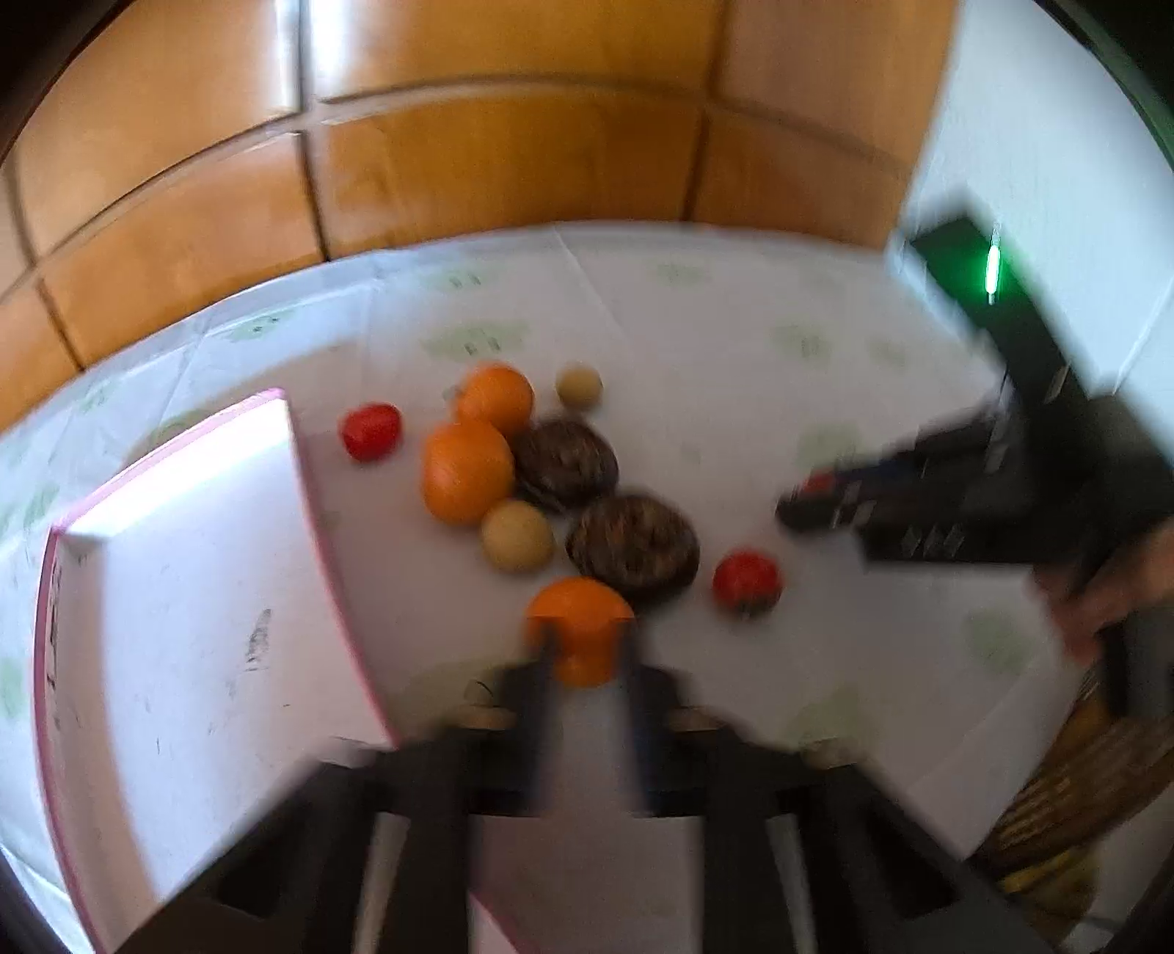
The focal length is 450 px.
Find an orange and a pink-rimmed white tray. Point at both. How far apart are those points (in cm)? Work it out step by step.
Orange: at (579, 624), depth ≈ 12.5 cm
Pink-rimmed white tray: at (205, 587), depth ≈ 14.3 cm
Gap in the image plane ≈ 16.3 cm
Depth gap = 14.3 − 12.5 = 1.8 cm
Total distance = √(gap in the image plane² + depth gap²) = √(16.3² + 1.8²) = 16.4 cm
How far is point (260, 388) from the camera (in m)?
0.220
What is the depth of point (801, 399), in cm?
25.6
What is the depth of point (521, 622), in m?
0.160
